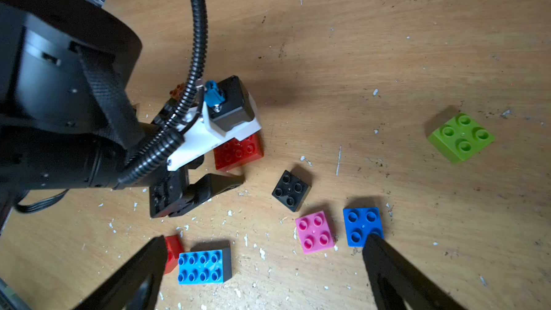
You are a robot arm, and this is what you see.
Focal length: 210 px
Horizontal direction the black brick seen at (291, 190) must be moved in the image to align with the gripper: left.
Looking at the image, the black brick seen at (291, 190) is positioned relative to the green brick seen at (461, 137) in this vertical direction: down.
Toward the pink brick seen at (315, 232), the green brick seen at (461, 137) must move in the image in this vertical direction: down.
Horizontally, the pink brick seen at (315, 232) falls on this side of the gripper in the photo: right
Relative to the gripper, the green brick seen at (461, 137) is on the right.
